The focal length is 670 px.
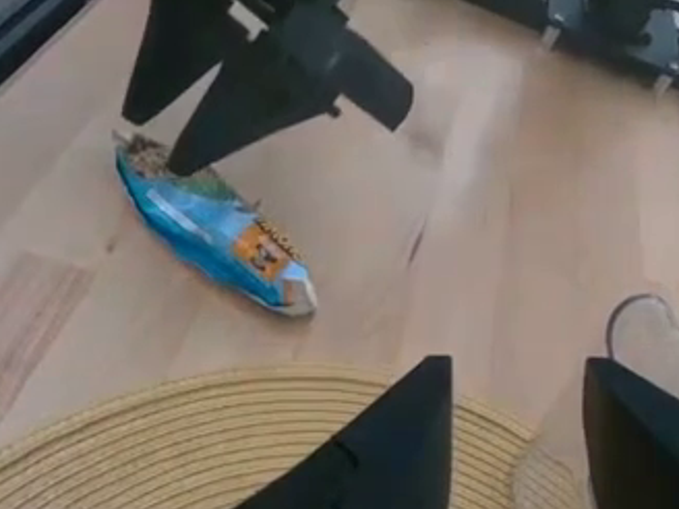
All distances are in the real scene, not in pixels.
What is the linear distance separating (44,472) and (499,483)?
181 millimetres

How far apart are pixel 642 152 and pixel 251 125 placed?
0.321 metres

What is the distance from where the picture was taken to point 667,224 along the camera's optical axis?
1.425ft

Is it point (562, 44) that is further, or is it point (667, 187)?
point (562, 44)

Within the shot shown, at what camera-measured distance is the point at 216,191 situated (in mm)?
335

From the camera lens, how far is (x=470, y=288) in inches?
14.18

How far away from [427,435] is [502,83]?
0.463 m

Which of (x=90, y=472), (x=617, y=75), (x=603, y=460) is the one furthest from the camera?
(x=617, y=75)

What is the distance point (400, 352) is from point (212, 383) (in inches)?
3.47

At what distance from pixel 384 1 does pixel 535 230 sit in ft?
0.786

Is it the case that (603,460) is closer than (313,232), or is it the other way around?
(603,460)

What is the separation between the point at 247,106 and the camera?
1.003ft

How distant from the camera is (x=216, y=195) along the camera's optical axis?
33.4cm

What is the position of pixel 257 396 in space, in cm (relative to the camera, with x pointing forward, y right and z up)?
(29.4, -3.4, -6.1)

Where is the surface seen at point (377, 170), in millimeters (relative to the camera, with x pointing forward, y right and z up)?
(404, 25, 50)

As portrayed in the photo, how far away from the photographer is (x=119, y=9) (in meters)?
0.450

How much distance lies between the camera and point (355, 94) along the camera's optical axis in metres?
0.270

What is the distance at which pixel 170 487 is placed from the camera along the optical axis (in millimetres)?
263

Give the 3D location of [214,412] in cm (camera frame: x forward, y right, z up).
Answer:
(28.6, -5.0, -6.6)

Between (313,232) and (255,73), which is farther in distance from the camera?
(313,232)

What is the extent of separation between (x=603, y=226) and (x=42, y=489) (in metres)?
0.338

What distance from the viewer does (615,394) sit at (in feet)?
0.277

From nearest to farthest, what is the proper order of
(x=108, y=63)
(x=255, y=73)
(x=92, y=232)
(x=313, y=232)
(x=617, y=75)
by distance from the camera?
(x=255, y=73)
(x=92, y=232)
(x=313, y=232)
(x=108, y=63)
(x=617, y=75)
